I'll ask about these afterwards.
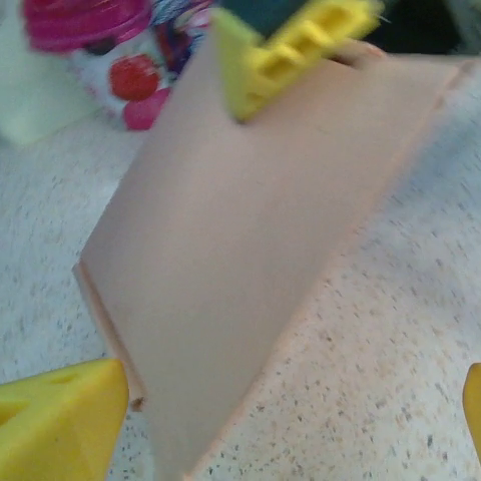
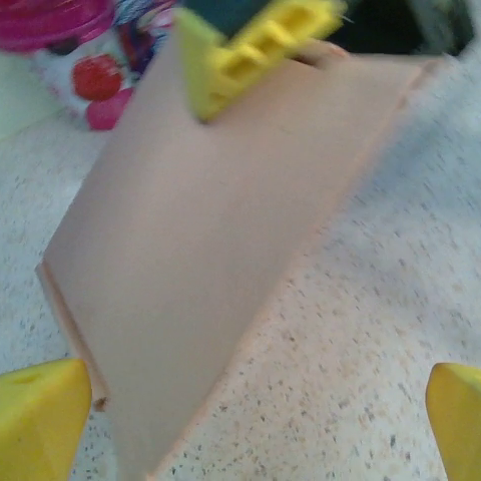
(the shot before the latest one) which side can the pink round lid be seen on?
left
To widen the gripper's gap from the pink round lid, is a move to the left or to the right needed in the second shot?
right
